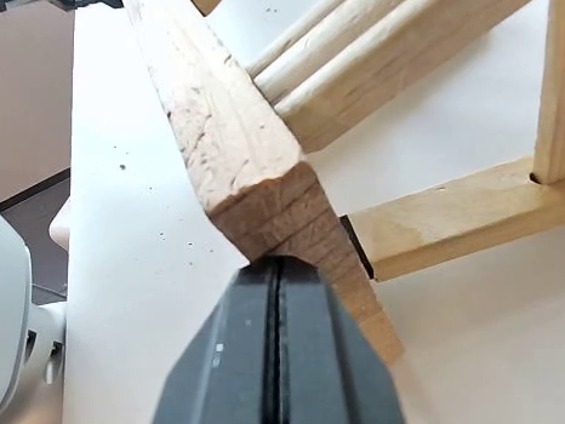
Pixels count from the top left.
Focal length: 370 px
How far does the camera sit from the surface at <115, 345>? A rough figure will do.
Approximately 23 centimetres.
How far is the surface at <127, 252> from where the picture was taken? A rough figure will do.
The surface at <127, 252> sits about 28 centimetres away.
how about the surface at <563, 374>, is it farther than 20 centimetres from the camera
no
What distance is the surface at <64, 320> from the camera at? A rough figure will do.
I'd say 25 centimetres.
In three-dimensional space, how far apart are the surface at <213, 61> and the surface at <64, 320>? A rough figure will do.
That's roughly 23 centimetres.
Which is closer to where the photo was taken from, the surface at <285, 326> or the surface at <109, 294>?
Going with the surface at <285, 326>.
